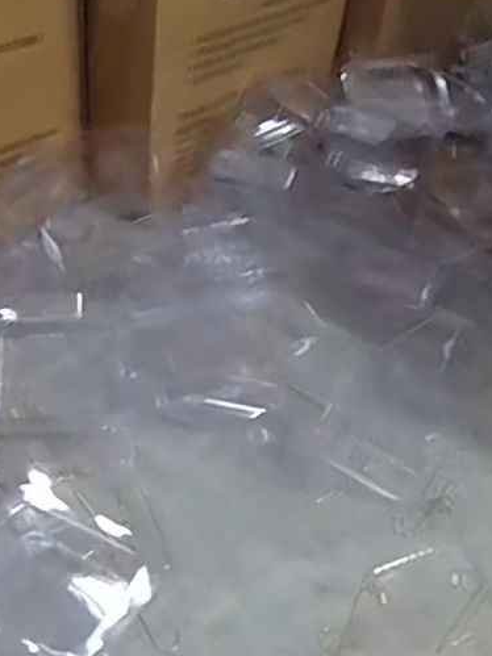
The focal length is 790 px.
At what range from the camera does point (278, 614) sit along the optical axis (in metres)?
0.40

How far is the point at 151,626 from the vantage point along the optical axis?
0.39 metres

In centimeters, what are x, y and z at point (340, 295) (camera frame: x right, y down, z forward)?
(7.0, -2.6, 59.4)

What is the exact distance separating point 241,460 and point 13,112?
0.30 metres

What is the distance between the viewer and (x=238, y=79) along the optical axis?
66.5cm

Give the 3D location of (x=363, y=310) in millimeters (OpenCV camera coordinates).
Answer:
(86, -14, 586)

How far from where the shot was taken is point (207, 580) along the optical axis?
16.12 inches

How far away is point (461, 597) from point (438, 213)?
335 millimetres

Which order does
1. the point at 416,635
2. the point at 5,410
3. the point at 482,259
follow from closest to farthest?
the point at 416,635 < the point at 5,410 < the point at 482,259

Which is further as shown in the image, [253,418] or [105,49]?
[105,49]

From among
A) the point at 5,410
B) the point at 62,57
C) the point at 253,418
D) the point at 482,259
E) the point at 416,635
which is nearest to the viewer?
the point at 416,635

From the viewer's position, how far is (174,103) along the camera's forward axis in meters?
0.61

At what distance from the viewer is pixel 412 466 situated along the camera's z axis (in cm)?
48.7

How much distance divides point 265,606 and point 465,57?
63.2cm

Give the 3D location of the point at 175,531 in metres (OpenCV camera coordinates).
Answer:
(-0.038, 0.107, 0.426)

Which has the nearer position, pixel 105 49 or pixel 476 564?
pixel 476 564

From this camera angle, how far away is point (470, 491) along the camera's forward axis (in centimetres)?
48.0

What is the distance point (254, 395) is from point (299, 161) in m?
0.22

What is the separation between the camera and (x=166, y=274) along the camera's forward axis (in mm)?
557

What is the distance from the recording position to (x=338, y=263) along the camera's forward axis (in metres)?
0.61

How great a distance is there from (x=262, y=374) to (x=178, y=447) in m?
0.08

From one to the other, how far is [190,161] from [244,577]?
372mm

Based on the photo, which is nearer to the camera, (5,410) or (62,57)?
(5,410)
